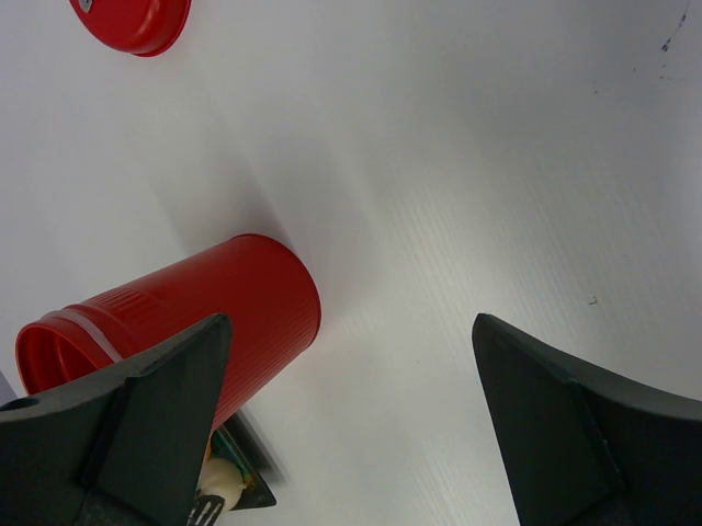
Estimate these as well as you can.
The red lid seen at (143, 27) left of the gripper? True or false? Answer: true
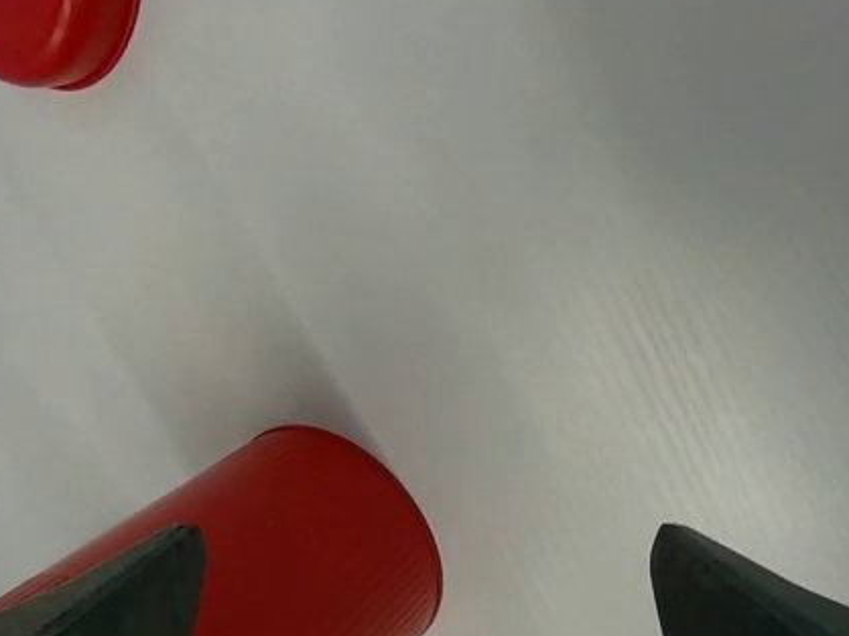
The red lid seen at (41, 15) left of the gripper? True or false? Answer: true
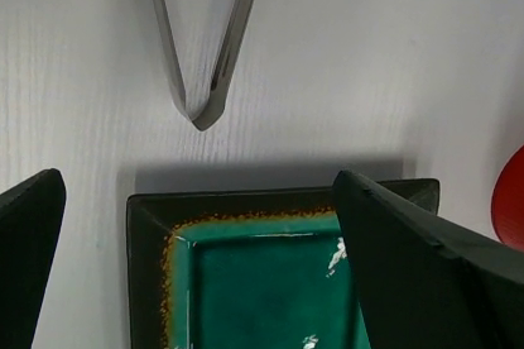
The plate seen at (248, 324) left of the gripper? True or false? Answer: false
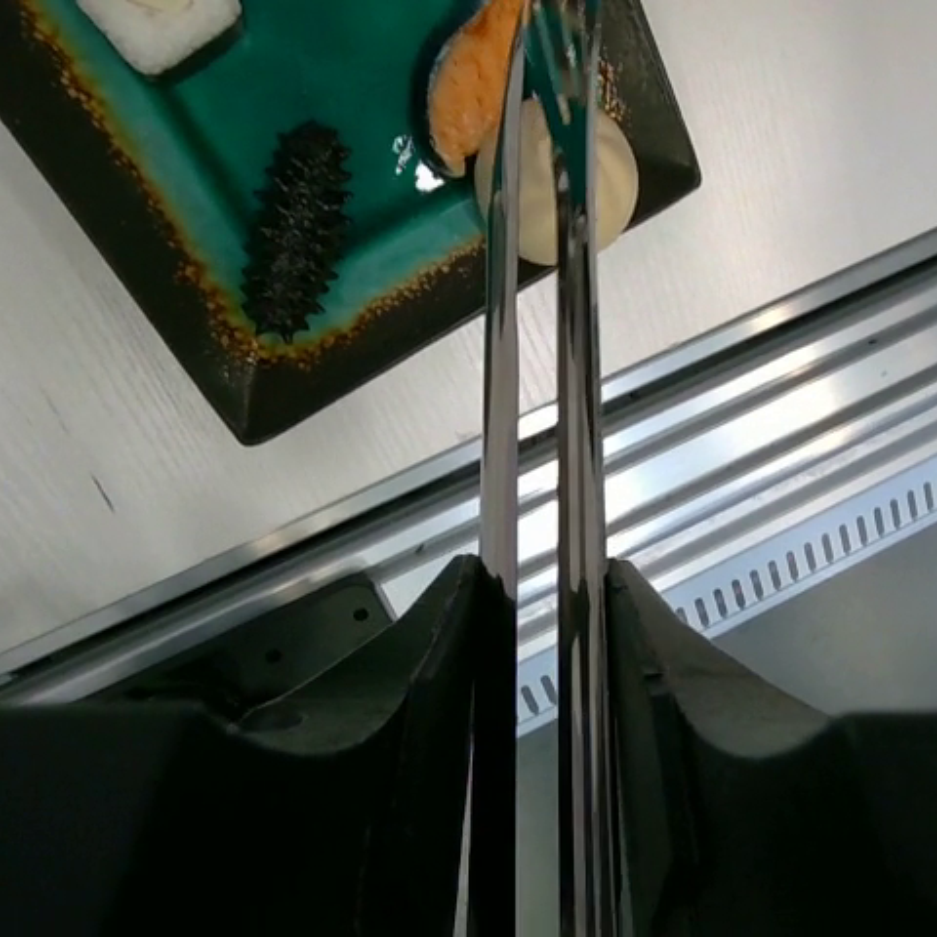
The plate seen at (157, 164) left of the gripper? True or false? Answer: true
